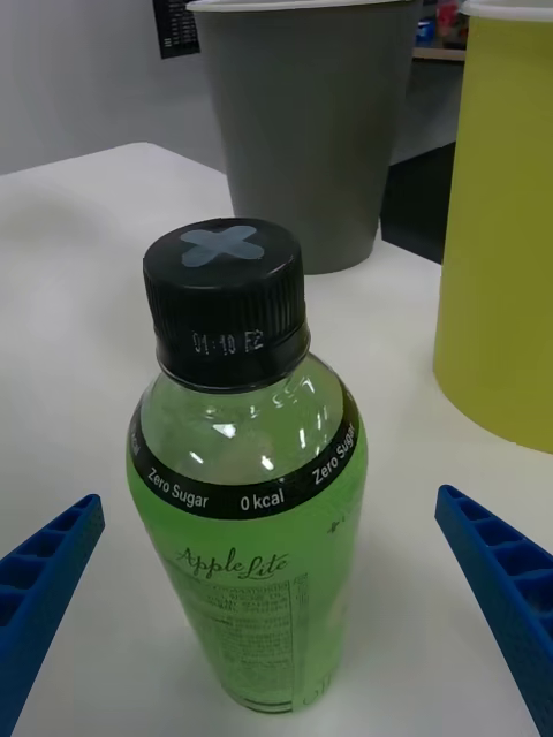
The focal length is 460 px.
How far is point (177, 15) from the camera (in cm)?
130.0
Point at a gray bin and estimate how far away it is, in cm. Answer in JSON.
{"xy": [308, 119], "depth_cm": 36.8}
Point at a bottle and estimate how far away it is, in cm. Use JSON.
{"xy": [250, 475], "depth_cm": 9.2}
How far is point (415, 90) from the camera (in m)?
2.60
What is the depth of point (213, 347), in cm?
8.2
